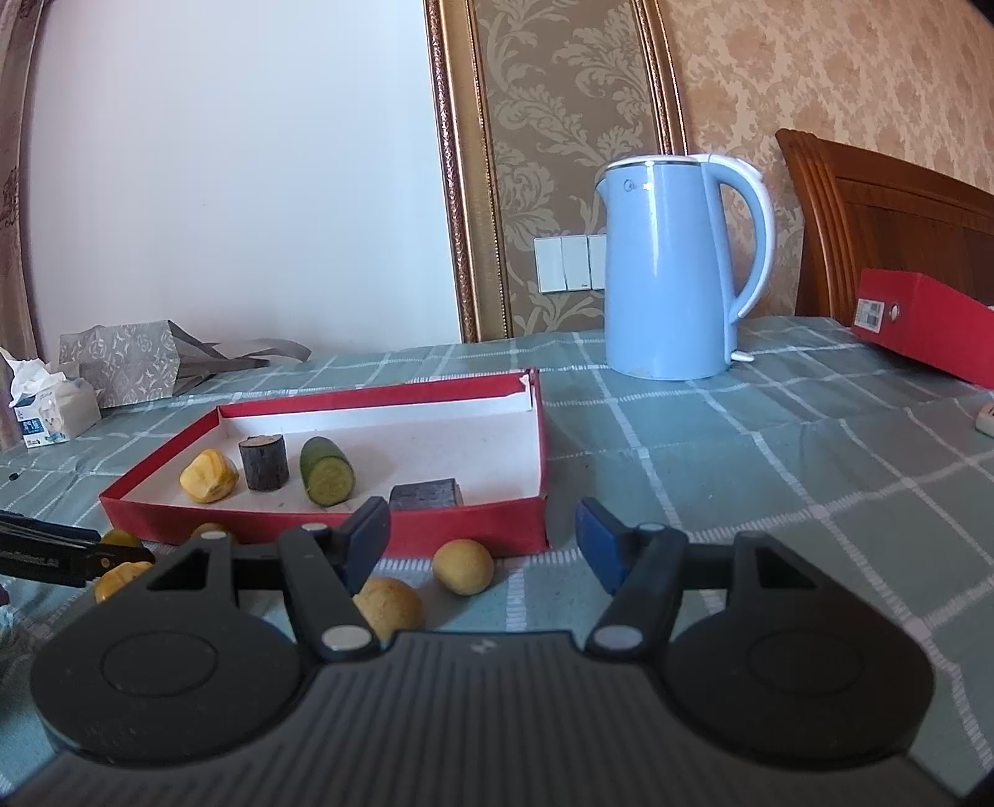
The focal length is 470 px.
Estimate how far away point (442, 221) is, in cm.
81.0
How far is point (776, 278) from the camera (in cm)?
76.9
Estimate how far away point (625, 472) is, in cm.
29.7
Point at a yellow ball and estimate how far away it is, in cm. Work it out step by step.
Location: (463, 567)
Opposite edges: (440, 546), (488, 587)
Apparent size = √((488 - 440)² + (587 - 546)²) = 63 px
Actual size ≈ 2.9 cm
Distance = focal length × actual size / apparent size = 470 × 2.9 / 63 = 21.6 cm
